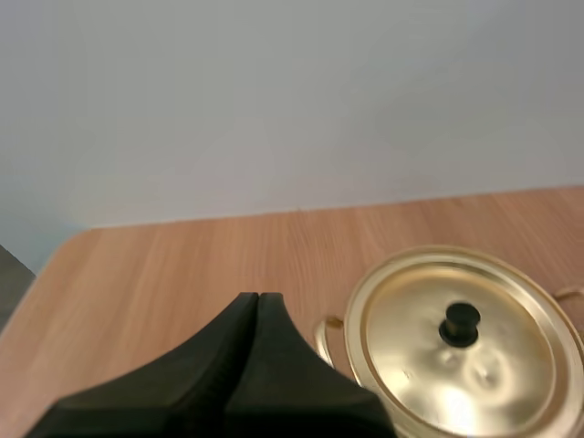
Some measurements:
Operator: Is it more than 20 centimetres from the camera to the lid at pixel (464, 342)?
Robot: Yep
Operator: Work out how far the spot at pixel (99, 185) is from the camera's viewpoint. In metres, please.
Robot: 0.462 metres
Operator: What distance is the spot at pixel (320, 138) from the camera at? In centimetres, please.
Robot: 41.8 centimetres
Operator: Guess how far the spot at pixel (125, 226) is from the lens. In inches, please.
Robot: 20.1 inches
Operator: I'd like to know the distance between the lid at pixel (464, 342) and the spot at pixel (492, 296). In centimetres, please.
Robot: 5.8 centimetres
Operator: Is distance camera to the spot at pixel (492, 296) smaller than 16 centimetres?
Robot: Nope
